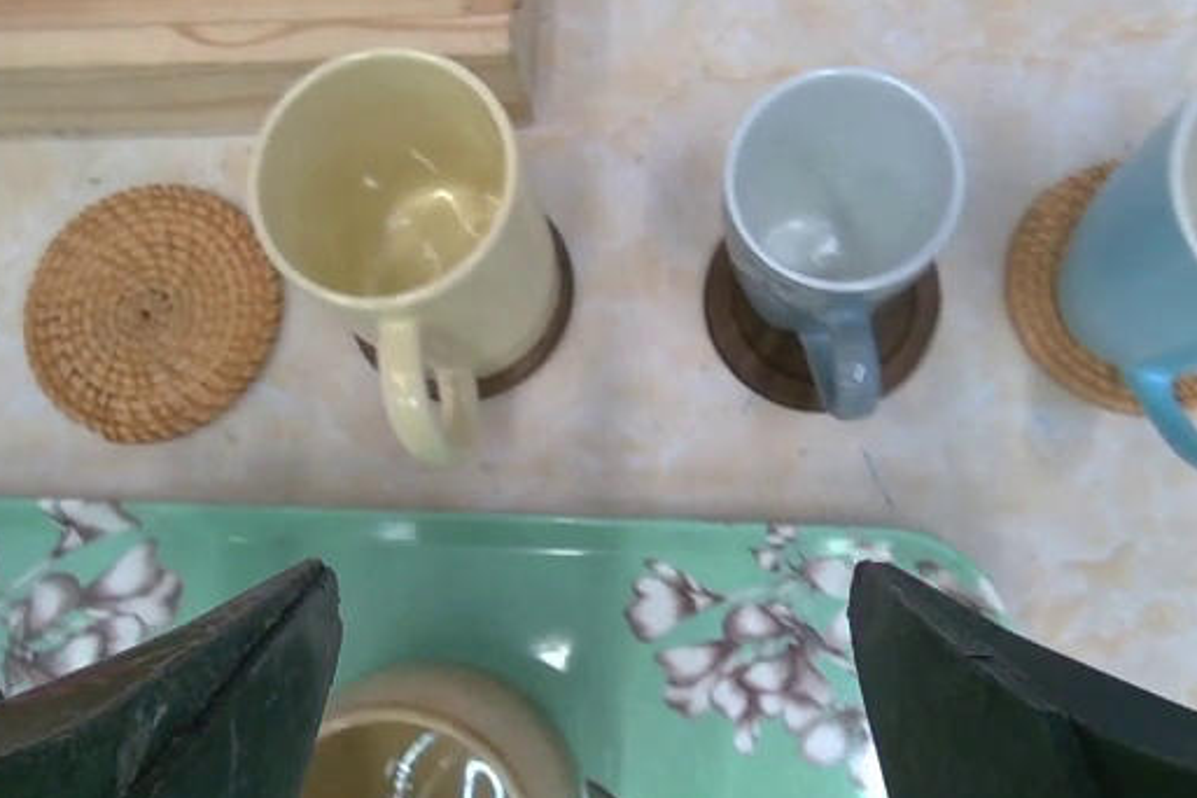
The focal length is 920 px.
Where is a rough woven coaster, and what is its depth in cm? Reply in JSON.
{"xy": [1037, 248], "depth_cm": 34.7}
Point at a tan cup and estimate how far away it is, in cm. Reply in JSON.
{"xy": [395, 211], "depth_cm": 34.5}
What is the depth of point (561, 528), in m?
0.34
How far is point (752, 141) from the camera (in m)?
0.27
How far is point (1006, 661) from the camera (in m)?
0.10
